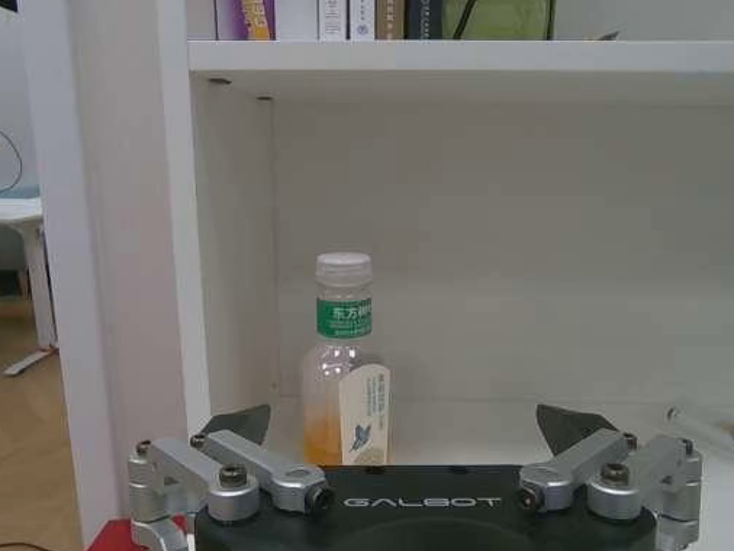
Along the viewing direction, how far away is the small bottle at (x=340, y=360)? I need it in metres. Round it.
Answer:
0.41 m
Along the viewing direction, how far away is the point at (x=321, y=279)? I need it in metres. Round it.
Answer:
0.41 m
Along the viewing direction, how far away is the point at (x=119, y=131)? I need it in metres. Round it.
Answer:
0.62 m
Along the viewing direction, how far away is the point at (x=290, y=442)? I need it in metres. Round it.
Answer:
0.55 m
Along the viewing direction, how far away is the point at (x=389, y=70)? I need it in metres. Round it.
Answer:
0.36 m
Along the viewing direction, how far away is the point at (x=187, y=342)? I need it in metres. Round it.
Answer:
0.39 m
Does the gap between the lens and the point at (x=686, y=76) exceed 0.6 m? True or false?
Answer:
false
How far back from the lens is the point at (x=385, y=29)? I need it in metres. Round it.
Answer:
0.40 m
